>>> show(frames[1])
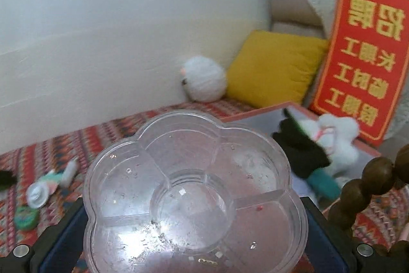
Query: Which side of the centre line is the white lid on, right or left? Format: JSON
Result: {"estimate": "left"}
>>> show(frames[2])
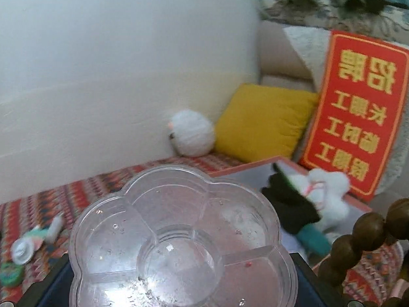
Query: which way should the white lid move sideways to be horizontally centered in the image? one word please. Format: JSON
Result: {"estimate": "right"}
